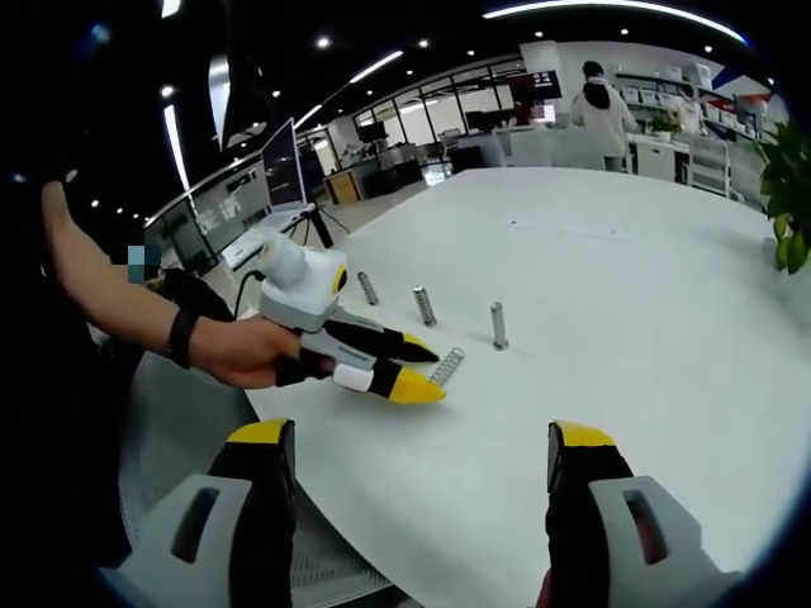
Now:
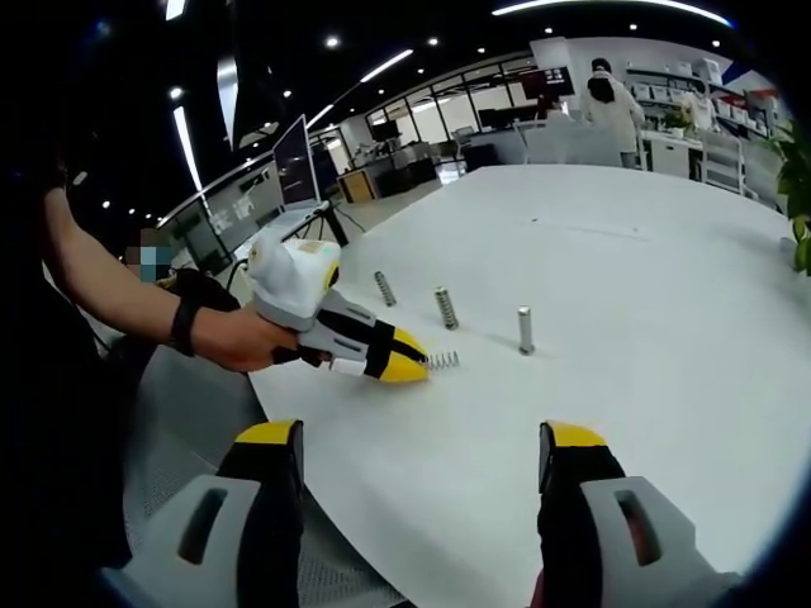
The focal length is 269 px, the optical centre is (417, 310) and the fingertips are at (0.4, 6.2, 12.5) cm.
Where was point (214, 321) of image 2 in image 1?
[214, 331]
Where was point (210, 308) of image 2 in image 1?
[210, 318]
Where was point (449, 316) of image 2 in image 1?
[427, 313]
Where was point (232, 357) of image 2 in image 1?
[230, 367]
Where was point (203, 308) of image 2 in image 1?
[202, 317]
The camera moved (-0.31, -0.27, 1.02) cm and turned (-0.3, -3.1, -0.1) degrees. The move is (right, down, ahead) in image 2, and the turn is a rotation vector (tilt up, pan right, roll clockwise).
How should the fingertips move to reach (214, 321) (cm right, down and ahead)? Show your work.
Match in image 1: (214, 331)
Lens distortion: too large to triangulate
Estimated depth ≈ 20.7 cm
Right of the camera ≈ -19.7 cm
Down from the camera ≈ 1.1 cm
From the fingertips = (right, down, depth) - fingertips = (-19.7, 1.1, 20.7) - (0.4, 6.2, 12.5) = (-20.1, -5.1, 8.2) cm
Would closing now pinch that exact spot? no
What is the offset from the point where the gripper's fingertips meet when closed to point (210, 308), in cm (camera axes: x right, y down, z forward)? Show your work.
Match in image 1: (210, 318)
Lens distortion: too large to triangulate
Estimated depth ≈ 21.8 cm
Right of the camera ≈ -21.4 cm
Down from the camera ≈ -0.2 cm
From the fingertips = (right, down, depth) - fingertips = (-21.4, -0.2, 21.8) - (0.4, 6.2, 12.5) = (-21.8, -6.4, 9.3) cm
Would closing now pinch that exact spot? no
